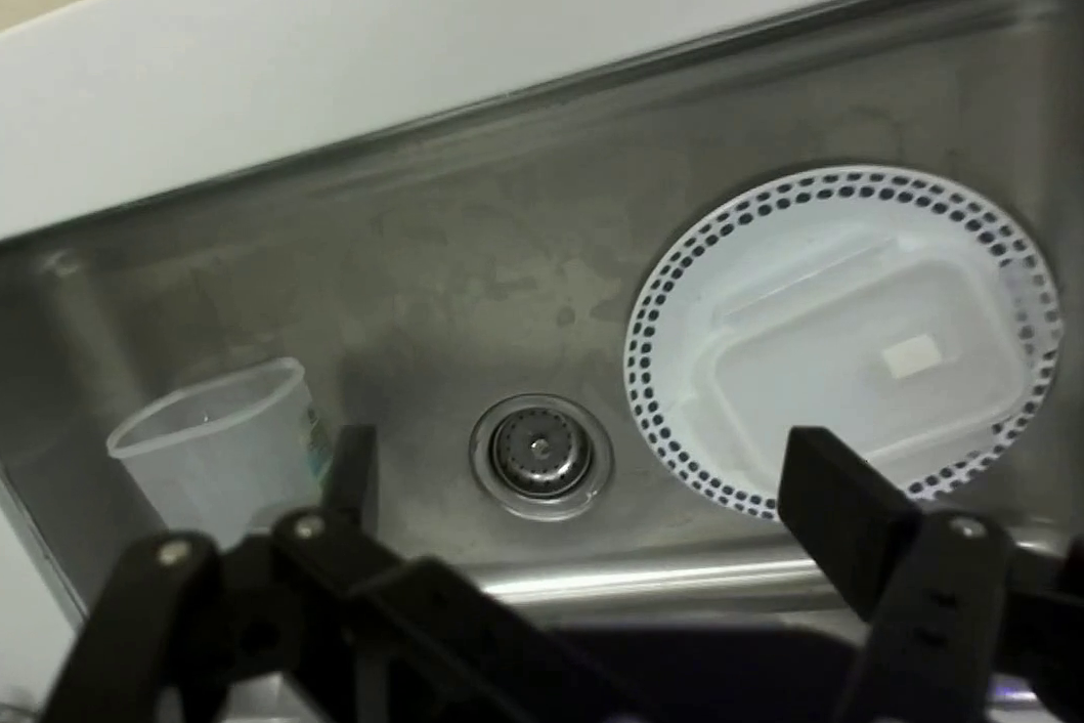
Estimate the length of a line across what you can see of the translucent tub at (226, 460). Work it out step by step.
Real size ≈ 13.9 cm
Edges: (141, 492), (320, 423)
Apparent size = sqrt((320 - 141)^2 + (492 - 423)^2) = 192 px
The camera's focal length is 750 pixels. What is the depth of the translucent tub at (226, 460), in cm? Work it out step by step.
Distance from the camera = focal length * real size / apparent size = 750 * 13.9 / 192 = 54.3 cm
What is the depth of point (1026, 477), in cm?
52.2
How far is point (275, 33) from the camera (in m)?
0.36
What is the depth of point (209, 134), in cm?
38.4
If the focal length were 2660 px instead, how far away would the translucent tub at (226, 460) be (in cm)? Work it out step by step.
Distance from the camera = focal length * real size / apparent size = 2660 * 13.9 / 192 = 192.6 cm
